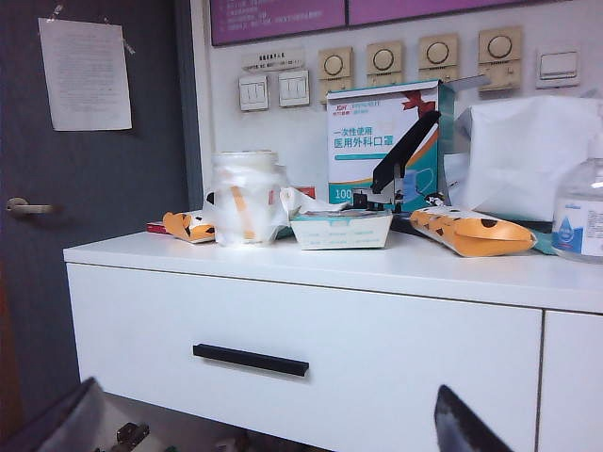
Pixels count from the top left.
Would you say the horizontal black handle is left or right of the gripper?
Left.
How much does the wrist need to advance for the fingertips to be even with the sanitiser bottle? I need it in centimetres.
The sanitiser bottle: 32.5 centimetres.
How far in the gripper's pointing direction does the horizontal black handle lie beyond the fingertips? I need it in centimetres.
27.8 centimetres or so.
